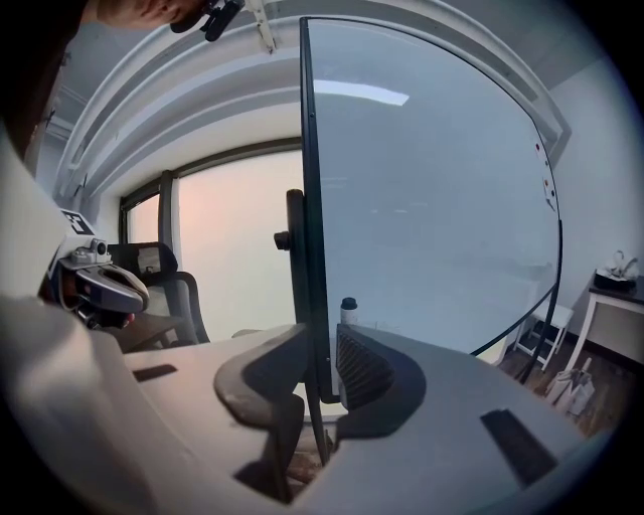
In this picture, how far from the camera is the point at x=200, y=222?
940 mm

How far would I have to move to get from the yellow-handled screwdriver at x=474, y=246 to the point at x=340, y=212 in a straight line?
No yellow-handled screwdriver in view

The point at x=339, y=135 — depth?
171 mm

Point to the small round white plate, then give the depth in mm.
Not in the image

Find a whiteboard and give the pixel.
x=433, y=201

